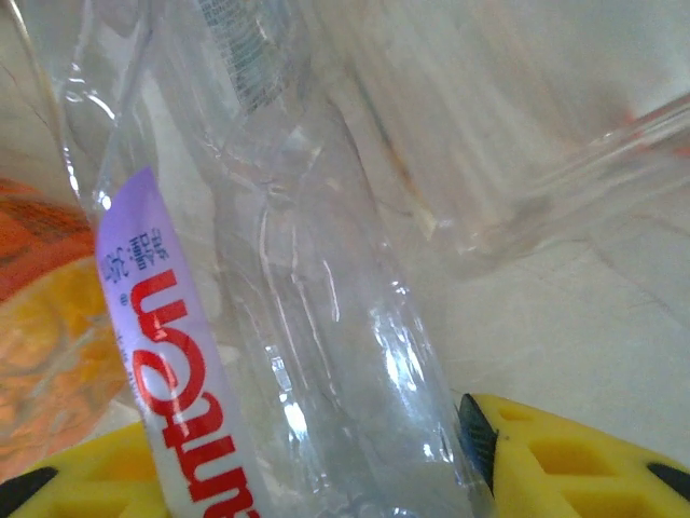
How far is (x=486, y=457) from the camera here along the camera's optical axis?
0.242 ft

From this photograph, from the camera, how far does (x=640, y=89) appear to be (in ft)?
0.389

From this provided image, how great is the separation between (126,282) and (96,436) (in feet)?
0.319

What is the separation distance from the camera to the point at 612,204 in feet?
0.382

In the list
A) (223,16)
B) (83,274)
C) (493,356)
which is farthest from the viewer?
(223,16)

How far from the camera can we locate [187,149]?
0.133 meters

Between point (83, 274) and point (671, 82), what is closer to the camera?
point (83, 274)

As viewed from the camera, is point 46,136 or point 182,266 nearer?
point 182,266

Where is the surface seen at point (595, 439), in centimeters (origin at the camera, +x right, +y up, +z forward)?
(4.2, -3.0, 6.9)

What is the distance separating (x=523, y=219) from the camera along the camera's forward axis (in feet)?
0.391

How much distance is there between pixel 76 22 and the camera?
0.482 feet

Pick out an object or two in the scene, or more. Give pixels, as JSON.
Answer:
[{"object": "clear bottle", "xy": [323, 313]}]

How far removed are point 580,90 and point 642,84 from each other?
16mm

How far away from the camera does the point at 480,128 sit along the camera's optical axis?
124 mm

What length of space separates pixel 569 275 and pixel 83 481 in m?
0.118

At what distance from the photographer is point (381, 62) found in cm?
13.0

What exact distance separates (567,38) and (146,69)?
0.132m

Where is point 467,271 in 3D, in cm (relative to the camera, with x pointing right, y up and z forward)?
(3.6, -0.3, 12.0)
